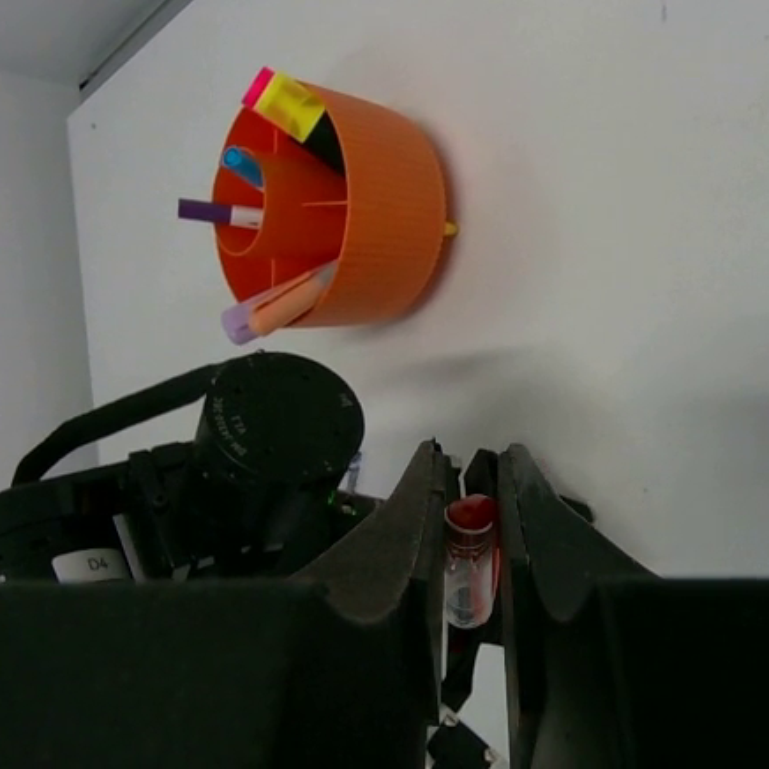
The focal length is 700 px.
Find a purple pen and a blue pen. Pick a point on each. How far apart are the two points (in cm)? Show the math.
Purple pen: at (189, 209), depth ~ 40.6 cm
Blue pen: at (237, 159), depth ~ 37.0 cm
Gap in the image plane ~ 4.5 cm
Depth gap = 40.6 - 37.0 = 3.6 cm
Straight-line distance = sqrt(gap in the image plane**2 + depth gap**2) = sqrt(4.5**2 + 3.6**2) = 5.8 cm
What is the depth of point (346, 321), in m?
0.436
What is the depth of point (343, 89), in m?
0.518
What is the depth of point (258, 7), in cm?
58.9
